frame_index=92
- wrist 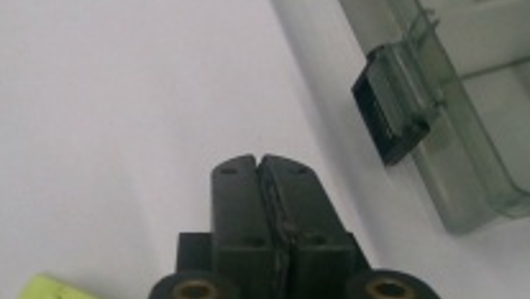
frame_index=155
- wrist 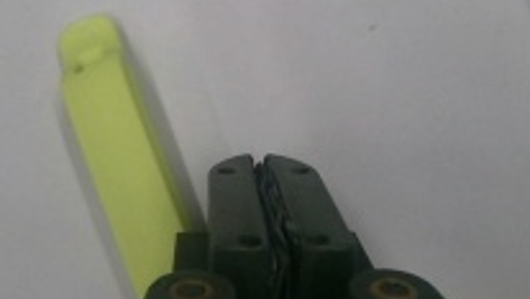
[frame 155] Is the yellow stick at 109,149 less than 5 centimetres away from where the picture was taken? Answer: No
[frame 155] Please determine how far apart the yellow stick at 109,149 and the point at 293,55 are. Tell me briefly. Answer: That's roughly 4.2 centimetres.
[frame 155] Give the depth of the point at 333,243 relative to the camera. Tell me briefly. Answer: Roughly 7.3 centimetres from the viewpoint.
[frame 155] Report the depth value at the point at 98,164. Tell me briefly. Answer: Roughly 10.7 centimetres from the viewpoint.
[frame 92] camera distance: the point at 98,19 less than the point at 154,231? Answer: No
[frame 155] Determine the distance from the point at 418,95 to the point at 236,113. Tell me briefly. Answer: 3.7 centimetres
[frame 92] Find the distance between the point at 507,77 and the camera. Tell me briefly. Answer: Around 18.5 centimetres.
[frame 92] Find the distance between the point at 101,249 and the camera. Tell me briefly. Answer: 15.4 centimetres from the camera.
